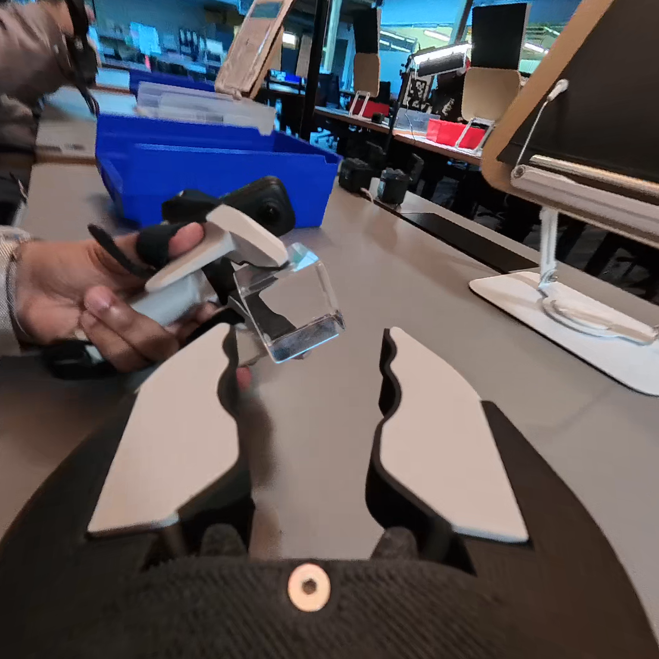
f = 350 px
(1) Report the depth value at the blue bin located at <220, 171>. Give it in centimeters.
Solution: The depth is 42.1 centimeters.
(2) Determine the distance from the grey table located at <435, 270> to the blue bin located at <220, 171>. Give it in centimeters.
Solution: Approximately 30.9 centimeters.
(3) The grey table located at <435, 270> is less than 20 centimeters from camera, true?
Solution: no
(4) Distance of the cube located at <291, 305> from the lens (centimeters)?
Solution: 15.1 centimeters.
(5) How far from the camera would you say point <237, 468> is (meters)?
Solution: I'd estimate 0.070 meters.
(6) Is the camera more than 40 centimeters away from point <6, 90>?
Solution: yes
